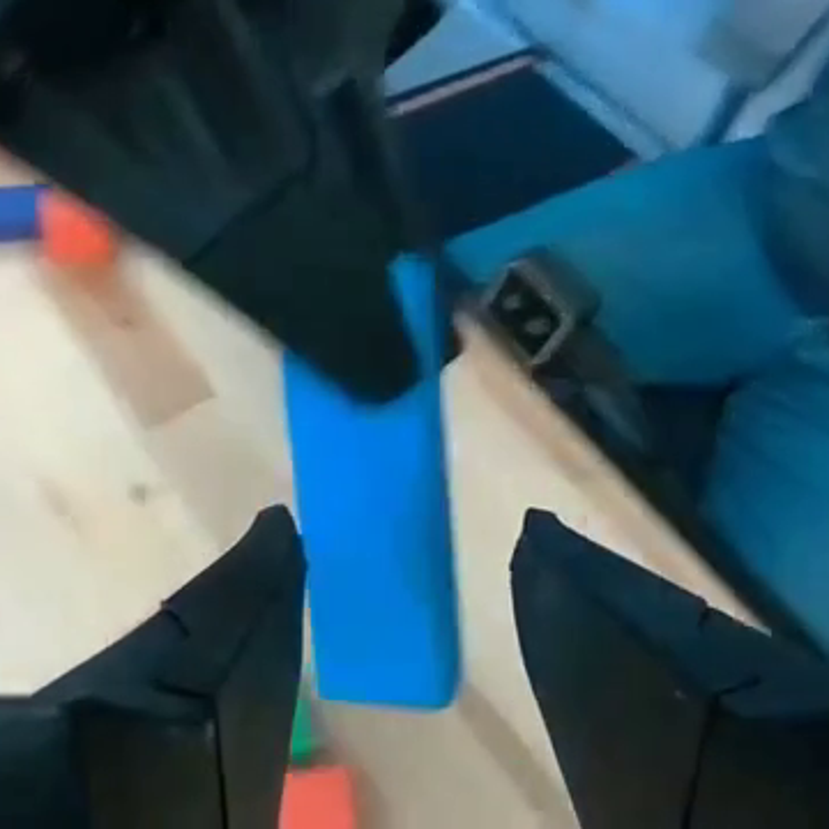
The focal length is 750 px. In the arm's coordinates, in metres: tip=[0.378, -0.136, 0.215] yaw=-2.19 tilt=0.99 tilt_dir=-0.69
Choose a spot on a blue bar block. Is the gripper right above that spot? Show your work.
Blue bar block: at (367, 447)
Where the gripper would land: (387, 600)
Error right in the image ≈ -0.005 m
Error up in the image ≈ 0.020 m
Image right, in the arm's axes = (cos(yaw), sin(yaw)) = (cos(-2.19), sin(-2.19)) = (-0.580, -0.814)
Image up, in the arm's axes = (-sin(yaw), cos(yaw)) = (0.814, -0.580)
Move = error right × image right + error up × image up = -0.005 × (-0.580, -0.814) + 0.020 × (0.814, -0.580) = (0.019, -0.008) m
New position = tip + move = (0.378, -0.136) + (0.019, -0.008) = (0.397, -0.144) m
Distance to move = √(0.019² + (-0.008)²) = 0.021 m
Lined up (within 0.02 m)? 0.021 ≥ 0.02, so no
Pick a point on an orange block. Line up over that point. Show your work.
Orange block: at (316, 786)
Where the gripper would land: (387, 600)
Error right in the image ≈ 0.001 m
Error up in the image ≈ 0.002 m
Image right, in the arm's axes = (cos(yaw), sin(yaw)) = (cos(-2.19), sin(-2.19)) = (-0.580, -0.814)
Image up, in the arm's axes = (-sin(yaw), cos(yaw)) = (0.814, -0.580)
Move = error right × image right + error up × image up = 0.001 × (-0.580, -0.814) + 0.002 × (0.814, -0.580) = (0.001, -0.002) m
New position = tip + move = (0.378, -0.136) + (0.001, -0.002) = (0.379, -0.138) m
Distance to move = √(0.001² + (-0.002)²) = 0.002 m
Already lined up (within 0.02 m)? 0.002 < 0.02, so yes
